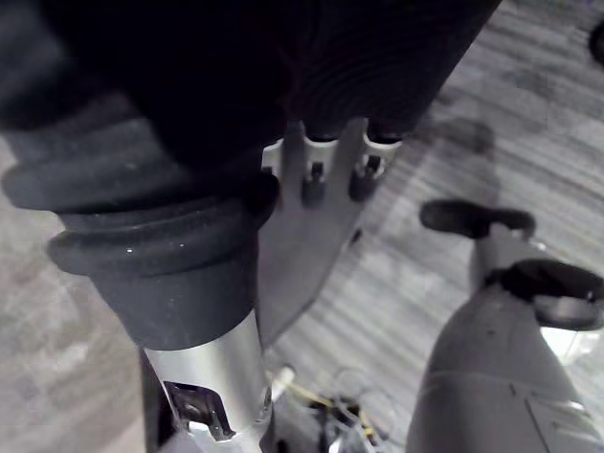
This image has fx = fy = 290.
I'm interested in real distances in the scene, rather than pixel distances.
spatial distance the spot at pixel (559, 134) to the spot at pixel (237, 429):
22.8 in
depth of the spot at pixel (559, 134):
17.3 in
depth at the spot at pixel (147, 274):
2.1 in
depth of the spot at pixel (503, 376):
8.5 in
nearer to lens (the spot at pixel (394, 248) / the spot at pixel (237, 429)):
The spot at pixel (237, 429)
depth to the spot at pixel (559, 114):
17.0 in
point-to-point distance the spot at pixel (394, 248)–the spot at pixel (559, 114):
14.0 in
